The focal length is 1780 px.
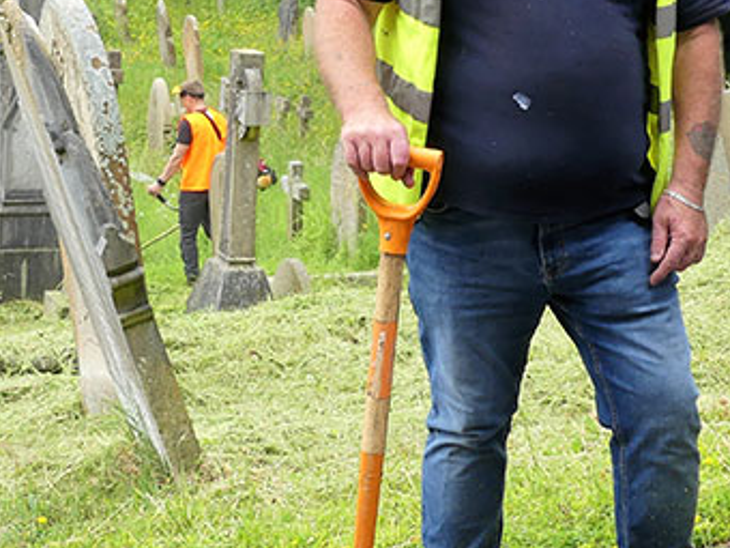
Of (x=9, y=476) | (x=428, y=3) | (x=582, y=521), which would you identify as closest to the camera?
(x=428, y=3)

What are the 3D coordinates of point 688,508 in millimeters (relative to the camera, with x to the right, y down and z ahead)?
(670, 483, 3724)

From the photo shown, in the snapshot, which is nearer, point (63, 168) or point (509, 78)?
point (509, 78)

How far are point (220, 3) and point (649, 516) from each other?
25094 mm

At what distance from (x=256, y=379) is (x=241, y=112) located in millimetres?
3028

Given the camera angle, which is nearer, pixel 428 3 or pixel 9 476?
pixel 428 3

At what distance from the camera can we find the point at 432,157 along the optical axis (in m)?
3.51

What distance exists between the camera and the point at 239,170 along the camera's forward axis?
9.87 m

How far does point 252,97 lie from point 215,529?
523cm

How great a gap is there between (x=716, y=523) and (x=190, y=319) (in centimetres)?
425

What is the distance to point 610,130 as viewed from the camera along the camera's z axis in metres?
3.62

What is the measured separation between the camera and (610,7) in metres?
3.60

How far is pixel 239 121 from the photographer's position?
988cm

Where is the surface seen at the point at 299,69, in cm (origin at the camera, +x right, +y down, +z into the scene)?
(-84, -262, 2274)

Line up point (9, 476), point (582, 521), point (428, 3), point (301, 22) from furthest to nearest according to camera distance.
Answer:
point (301, 22)
point (9, 476)
point (582, 521)
point (428, 3)

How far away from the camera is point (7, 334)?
32.1 ft

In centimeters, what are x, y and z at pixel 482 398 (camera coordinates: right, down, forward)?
(24, 26, 371)

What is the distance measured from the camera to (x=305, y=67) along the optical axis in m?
22.8

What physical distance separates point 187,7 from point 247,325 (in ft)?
70.8

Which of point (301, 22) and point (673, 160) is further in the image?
point (301, 22)

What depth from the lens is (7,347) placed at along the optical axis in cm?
798

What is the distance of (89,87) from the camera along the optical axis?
628cm

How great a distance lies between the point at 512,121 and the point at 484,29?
0.64 feet
